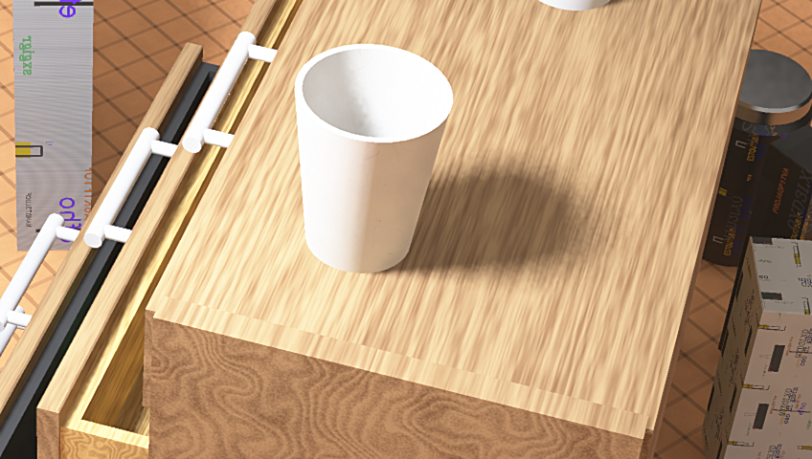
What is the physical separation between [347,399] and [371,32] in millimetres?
264

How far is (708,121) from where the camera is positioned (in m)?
1.287

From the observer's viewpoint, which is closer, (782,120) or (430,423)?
(430,423)

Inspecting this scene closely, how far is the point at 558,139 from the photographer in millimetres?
1264

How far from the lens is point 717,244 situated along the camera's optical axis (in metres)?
1.742

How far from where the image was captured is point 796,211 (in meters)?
1.573

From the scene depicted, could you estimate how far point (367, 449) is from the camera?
1152 mm

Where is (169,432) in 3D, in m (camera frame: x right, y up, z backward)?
(-0.116, -0.100, -1.180)

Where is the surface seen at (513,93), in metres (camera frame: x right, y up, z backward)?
(0.058, 0.073, -1.290)

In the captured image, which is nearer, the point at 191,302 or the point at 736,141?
the point at 191,302

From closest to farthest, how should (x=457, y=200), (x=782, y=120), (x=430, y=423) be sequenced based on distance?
(x=430, y=423)
(x=457, y=200)
(x=782, y=120)

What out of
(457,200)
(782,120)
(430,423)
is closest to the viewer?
(430,423)

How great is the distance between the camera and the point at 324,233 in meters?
1.158

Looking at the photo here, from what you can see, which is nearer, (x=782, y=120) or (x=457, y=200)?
(x=457, y=200)

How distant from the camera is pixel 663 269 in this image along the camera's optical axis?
119.3 centimetres

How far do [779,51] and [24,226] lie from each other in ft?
2.159

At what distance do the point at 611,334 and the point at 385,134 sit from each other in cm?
14.8

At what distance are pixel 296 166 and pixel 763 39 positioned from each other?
0.841 meters

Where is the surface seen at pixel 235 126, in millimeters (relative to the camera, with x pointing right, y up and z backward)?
(-103, 62, -1444)

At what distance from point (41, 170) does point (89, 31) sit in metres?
0.124

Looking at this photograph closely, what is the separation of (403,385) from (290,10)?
18.36 inches

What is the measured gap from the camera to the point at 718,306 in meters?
1.727

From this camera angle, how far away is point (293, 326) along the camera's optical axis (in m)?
1.137
